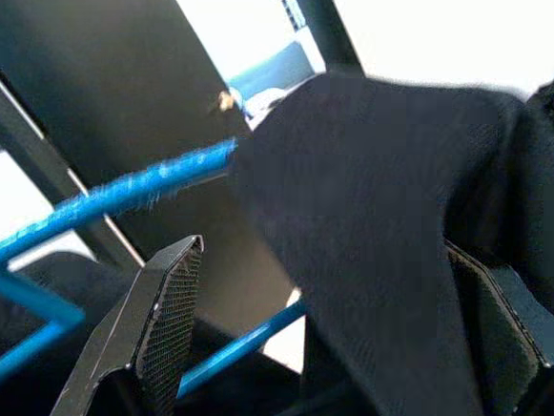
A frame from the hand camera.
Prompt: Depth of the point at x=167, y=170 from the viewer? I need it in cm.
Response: ~10.8cm

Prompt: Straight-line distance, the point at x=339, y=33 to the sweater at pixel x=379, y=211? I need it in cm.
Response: ~88.7cm

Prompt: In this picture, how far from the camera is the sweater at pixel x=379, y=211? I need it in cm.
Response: ~8.8cm

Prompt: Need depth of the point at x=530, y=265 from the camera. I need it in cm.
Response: ~9.0cm

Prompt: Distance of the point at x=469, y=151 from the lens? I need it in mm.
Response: ~88mm

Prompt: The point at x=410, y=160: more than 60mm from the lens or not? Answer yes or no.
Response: yes

